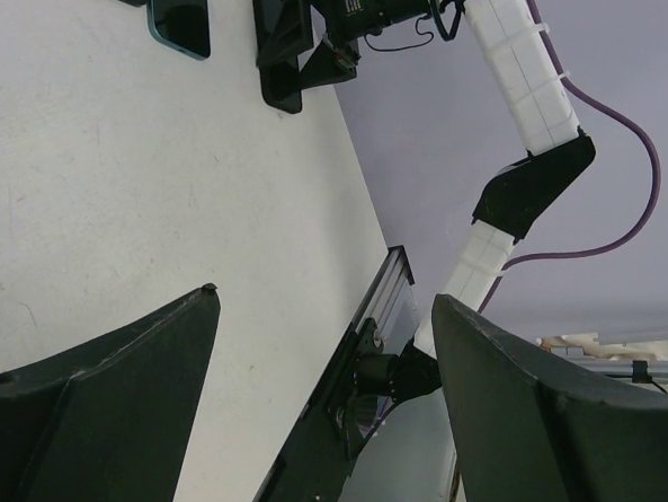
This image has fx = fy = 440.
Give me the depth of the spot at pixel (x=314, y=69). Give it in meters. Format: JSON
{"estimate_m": 0.581}
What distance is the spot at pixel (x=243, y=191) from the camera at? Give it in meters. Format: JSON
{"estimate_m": 0.496}
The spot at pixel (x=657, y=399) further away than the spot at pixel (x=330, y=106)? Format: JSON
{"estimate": false}
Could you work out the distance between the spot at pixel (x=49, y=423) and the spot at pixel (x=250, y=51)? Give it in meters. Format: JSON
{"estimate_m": 0.541}
